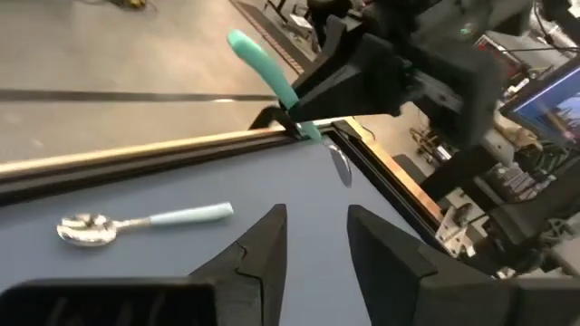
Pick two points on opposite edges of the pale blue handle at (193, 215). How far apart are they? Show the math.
True span ≈ 8.4 cm
Edges: (151, 223), (232, 209)
Apparent span = √((232 − 151)² + (223 − 209)²) = 82 px
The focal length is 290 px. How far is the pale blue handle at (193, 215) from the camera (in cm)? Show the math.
Depth = focal length × true span ÷ apparent span = 290 × 8.4 ÷ 82 = 29.7 cm
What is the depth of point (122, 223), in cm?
26.1
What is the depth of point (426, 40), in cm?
20.0
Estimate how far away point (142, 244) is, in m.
0.260
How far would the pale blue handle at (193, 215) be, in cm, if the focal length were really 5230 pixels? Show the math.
Depth = focal length × true span ÷ apparent span = 5230 × 8.4 ÷ 82 = 535.8 cm
